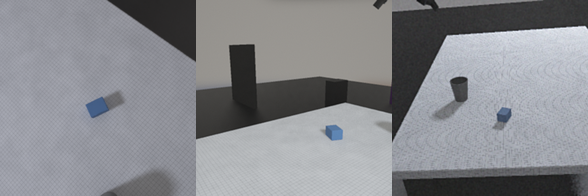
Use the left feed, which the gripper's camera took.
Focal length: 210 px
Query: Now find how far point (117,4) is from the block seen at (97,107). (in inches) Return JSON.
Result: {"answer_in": 37.6}
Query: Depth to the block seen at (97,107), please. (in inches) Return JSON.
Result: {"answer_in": 19.2}
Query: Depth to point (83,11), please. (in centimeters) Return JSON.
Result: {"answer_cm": 56.6}
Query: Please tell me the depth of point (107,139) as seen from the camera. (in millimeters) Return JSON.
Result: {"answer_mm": 500}
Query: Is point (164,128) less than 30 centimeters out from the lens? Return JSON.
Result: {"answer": false}
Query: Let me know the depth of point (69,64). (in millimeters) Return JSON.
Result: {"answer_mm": 548}
